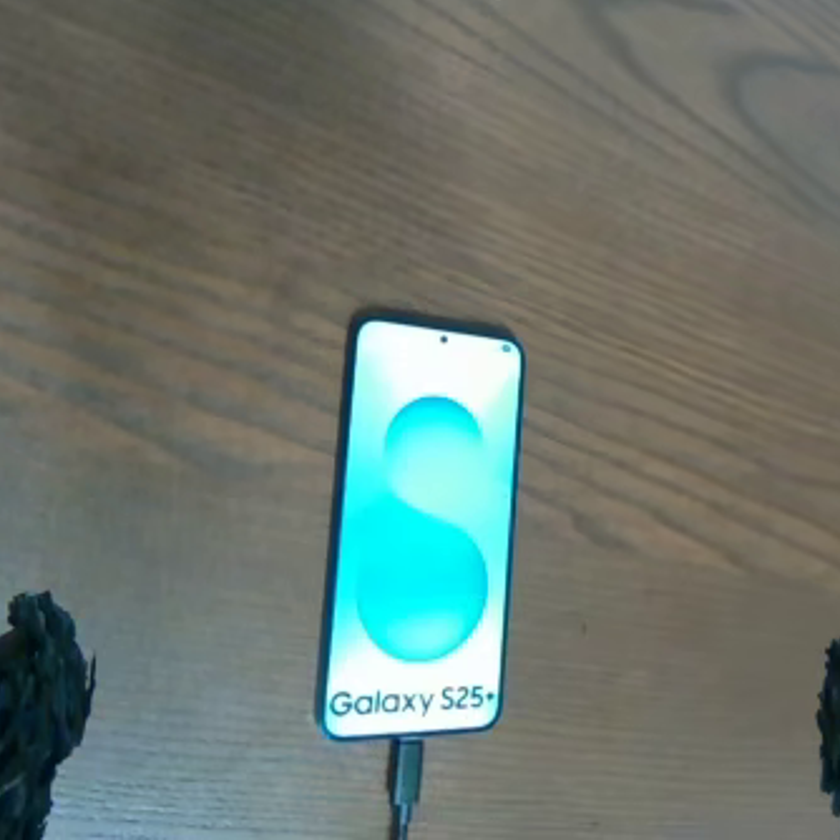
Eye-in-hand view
Operator: Camera-to-phone range? A rough figure will do.
Robot: 32 cm
Operator: Report the longest visible dimension of the phone. A rough figure will do.
Robot: 16 cm
